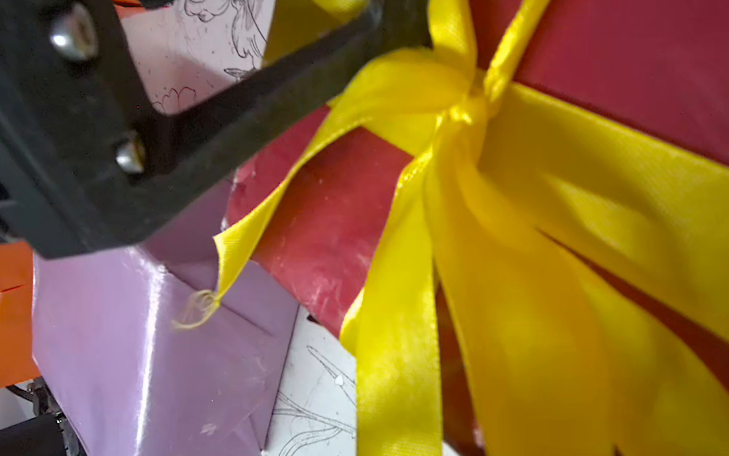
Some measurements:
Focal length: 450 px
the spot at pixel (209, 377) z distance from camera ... 19.7 cm
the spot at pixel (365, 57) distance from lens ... 8.8 cm
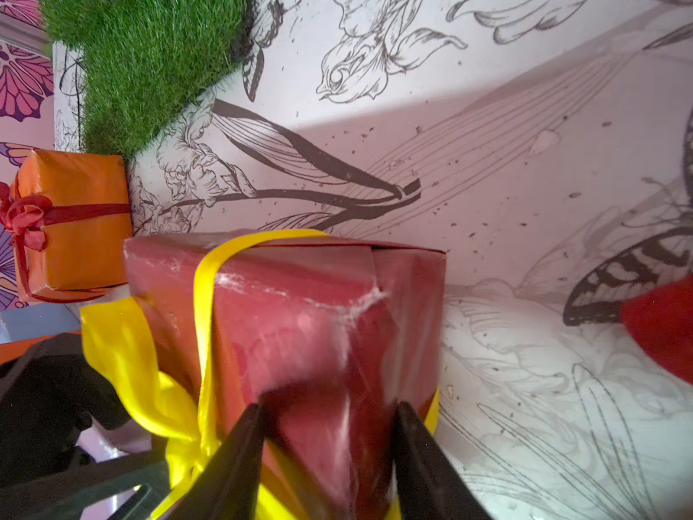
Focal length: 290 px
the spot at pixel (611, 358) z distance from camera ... 11.6 cm
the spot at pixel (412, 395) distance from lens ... 10.0 cm
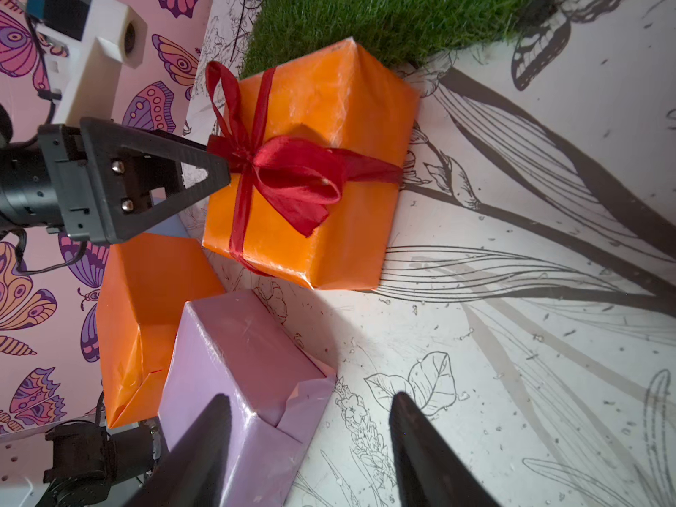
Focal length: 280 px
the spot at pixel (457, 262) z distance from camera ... 18.6 cm
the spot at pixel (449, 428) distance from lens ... 18.1 cm
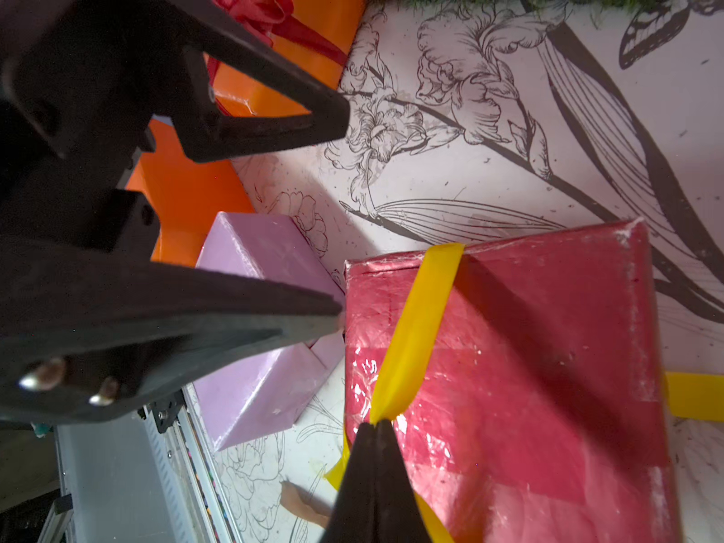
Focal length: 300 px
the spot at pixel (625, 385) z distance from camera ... 9.8 cm
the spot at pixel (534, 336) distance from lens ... 11.4 cm
